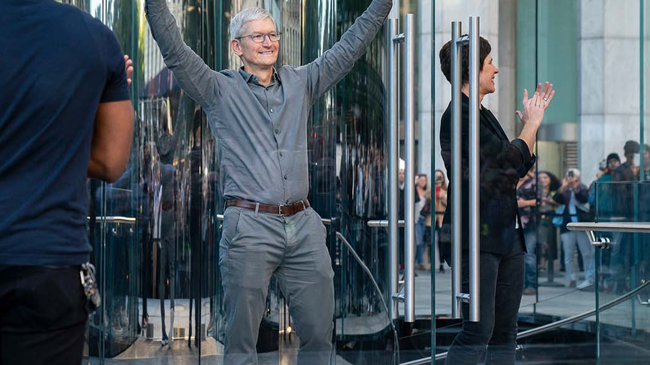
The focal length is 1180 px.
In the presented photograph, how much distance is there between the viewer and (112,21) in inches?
160

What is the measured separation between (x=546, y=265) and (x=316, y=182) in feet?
6.61

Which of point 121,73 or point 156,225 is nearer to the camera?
point 121,73

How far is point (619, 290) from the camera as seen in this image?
423 centimetres

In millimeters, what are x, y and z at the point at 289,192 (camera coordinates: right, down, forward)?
(-110, 32, 3616)

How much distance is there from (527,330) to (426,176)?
118cm

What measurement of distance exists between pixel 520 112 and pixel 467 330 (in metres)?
0.72

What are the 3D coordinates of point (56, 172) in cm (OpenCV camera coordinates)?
(-51, -2, 224)

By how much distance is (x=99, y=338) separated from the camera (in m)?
3.78

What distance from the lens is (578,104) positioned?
14.8 feet

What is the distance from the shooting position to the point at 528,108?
3749 mm

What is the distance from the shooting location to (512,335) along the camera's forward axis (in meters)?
3.78

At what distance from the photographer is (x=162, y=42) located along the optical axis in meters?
3.54

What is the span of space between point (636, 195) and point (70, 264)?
97.0 inches

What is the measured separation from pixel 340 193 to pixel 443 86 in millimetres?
634

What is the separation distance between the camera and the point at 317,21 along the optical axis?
13.6 ft

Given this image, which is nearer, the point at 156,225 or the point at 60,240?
the point at 60,240

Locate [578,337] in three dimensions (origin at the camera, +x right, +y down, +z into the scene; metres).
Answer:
(1.17, 0.72, 5.40)

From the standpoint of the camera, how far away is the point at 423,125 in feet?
12.2

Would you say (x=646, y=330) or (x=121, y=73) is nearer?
(x=121, y=73)

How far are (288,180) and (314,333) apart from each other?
499mm
